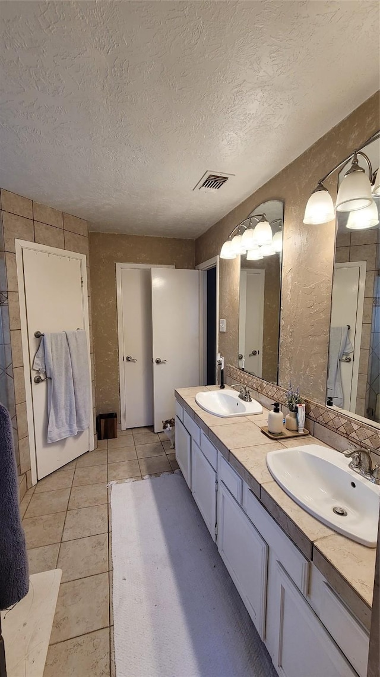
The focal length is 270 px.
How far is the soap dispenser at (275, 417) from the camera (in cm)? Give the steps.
Endpoints: (276, 402), (275, 435)
Real span ≈ 17.9 cm
Apparent span = sqrt((276 - 275)^2 + (435 - 402)^2) = 33 px
Distance = focal length * real span / apparent span = 270 * 17.9 / 33 = 146.5 cm
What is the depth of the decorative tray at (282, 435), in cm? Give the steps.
Endpoints: (260, 431), (309, 434)
Real span ≈ 26.1 cm
Apparent span = sqrt((309 - 260)^2 + (434 - 431)^2) = 49 px
Distance = focal length * real span / apparent span = 270 * 26.1 / 49 = 143.8 cm
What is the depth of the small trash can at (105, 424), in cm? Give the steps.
Endpoints: (106, 413), (106, 439)
Real span ≈ 30.8 cm
Apparent span = 439 - 413 = 26 px
Distance = focal length * real span / apparent span = 270 * 30.8 / 26 = 319.8 cm
